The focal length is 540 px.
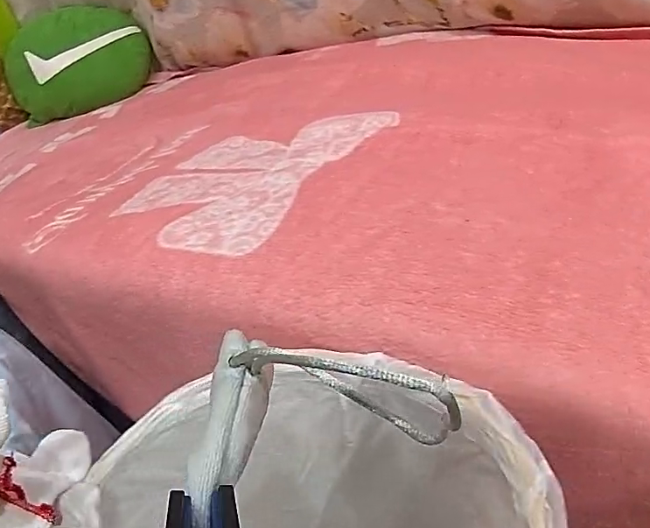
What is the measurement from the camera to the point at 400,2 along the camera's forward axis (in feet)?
2.770

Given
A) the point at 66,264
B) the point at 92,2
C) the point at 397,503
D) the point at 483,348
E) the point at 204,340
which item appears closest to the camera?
the point at 483,348

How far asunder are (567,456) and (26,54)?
130.5 cm

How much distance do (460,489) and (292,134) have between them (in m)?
0.407

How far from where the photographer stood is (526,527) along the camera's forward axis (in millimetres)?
203

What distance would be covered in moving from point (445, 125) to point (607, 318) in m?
0.287

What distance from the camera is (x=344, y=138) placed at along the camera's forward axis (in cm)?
52.8

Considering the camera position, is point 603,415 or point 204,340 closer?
point 603,415

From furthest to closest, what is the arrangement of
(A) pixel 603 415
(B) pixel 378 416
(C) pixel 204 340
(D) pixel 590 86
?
(D) pixel 590 86
(C) pixel 204 340
(B) pixel 378 416
(A) pixel 603 415

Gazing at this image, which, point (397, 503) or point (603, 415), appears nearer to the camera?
point (603, 415)

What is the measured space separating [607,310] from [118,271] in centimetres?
36.3

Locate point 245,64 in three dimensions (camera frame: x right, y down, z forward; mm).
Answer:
(-133, -387, 990)

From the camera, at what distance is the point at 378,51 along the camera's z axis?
0.806m

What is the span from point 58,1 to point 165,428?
1263 millimetres

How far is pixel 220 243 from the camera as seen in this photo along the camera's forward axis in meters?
0.404

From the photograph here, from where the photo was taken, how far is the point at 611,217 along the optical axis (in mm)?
328

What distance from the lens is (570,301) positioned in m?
0.276

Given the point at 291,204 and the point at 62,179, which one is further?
the point at 62,179

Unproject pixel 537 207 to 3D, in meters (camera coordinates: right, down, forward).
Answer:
(0.148, -0.044, 0.355)

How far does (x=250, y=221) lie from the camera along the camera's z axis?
42.1 cm

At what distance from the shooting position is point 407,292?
311 mm

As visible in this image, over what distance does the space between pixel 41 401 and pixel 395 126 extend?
1.409 ft

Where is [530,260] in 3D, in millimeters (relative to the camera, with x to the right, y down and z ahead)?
(124, -7, 312)
